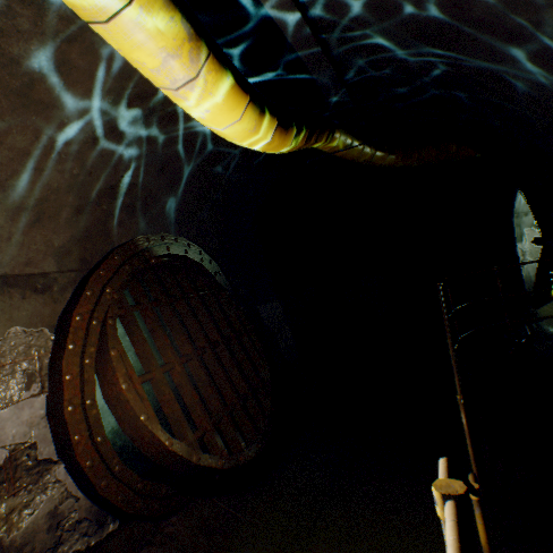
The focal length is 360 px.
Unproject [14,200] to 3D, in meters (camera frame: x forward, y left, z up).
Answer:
(2.76, 2.09, 0.62)

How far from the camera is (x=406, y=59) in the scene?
3.35 meters

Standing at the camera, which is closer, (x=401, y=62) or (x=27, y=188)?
(x=27, y=188)

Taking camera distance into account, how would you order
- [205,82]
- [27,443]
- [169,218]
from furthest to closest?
[169,218] → [27,443] → [205,82]

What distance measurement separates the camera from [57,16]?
2.13m

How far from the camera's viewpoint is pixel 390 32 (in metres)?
2.93

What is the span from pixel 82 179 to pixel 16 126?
0.74 meters

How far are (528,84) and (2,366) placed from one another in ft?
15.3

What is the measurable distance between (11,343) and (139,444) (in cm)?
137

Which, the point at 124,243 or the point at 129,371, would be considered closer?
the point at 129,371

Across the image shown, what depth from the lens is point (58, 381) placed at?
10.2 ft

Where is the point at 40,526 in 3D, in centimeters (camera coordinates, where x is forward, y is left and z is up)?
(304, 191, -199)

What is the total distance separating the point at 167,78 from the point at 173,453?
9.85ft

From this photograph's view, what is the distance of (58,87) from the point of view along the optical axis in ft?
8.26

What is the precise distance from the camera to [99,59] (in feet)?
8.32

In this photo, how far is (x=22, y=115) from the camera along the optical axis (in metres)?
2.47

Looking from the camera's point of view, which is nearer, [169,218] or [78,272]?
[78,272]

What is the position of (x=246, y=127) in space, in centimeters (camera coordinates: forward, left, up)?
(249, 22, 107)

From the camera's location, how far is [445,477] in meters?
1.04

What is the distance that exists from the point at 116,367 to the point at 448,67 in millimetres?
4045

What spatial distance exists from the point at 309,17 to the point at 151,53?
173 cm

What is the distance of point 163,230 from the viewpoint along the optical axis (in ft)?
14.6

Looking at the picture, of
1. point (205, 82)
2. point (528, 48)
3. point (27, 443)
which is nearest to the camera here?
point (205, 82)
